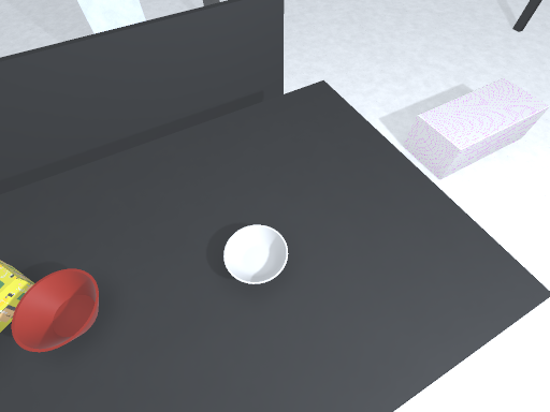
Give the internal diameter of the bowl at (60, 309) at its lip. 0.113 m
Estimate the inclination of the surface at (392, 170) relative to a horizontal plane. 0 degrees
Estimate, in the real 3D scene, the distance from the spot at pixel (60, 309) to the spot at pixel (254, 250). 0.329 m
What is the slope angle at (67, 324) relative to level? 0 degrees
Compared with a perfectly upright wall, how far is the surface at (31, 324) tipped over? 27 degrees
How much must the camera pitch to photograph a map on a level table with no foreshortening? 34 degrees
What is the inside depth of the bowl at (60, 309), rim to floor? 0.047 m
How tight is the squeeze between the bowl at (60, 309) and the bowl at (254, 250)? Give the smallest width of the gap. 0.193 m
